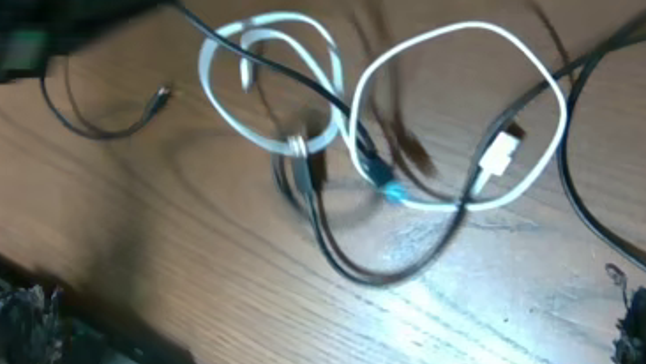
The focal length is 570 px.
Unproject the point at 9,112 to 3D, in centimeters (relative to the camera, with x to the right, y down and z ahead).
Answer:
(-30.5, -6.8, 55.0)

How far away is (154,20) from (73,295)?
0.872 ft

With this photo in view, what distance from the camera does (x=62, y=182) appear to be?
52.6 centimetres

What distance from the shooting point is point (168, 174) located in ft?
1.537

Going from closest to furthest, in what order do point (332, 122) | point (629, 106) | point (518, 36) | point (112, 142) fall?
point (629, 106)
point (518, 36)
point (332, 122)
point (112, 142)

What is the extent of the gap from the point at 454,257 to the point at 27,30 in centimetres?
27.2

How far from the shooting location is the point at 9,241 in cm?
56.9

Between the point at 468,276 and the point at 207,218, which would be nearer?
the point at 468,276

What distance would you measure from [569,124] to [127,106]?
1.128 ft

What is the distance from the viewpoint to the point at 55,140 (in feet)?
1.720

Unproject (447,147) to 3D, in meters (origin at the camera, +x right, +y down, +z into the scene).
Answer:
(0.079, -0.022, 0.363)

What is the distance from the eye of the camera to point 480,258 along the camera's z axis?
362 millimetres

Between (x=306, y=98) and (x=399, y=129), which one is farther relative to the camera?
(x=306, y=98)

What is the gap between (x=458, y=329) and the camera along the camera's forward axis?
0.375 meters

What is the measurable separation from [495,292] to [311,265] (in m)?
0.129

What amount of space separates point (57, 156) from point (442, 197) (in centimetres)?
36.0

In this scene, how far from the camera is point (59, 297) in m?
0.533

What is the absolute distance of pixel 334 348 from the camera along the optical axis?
41.7cm

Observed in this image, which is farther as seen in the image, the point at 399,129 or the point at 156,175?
the point at 156,175

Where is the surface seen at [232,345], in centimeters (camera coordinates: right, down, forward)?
(-7.1, 12.7, 45.8)

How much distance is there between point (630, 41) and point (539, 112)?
0.202 ft

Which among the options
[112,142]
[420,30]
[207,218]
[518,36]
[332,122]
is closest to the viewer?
[518,36]

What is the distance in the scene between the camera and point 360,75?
38.3 cm
